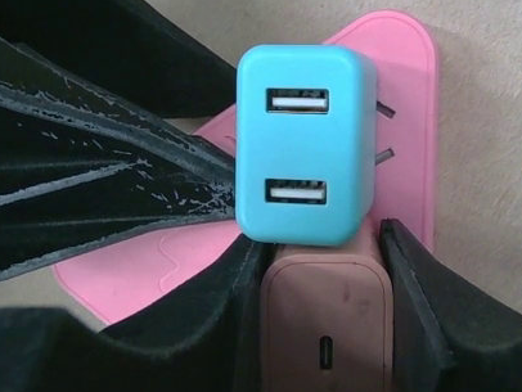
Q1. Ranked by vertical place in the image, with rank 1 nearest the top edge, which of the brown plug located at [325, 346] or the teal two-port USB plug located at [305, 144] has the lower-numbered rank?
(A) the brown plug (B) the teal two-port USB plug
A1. (B)

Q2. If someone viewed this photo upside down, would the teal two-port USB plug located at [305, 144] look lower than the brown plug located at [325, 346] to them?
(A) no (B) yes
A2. (B)

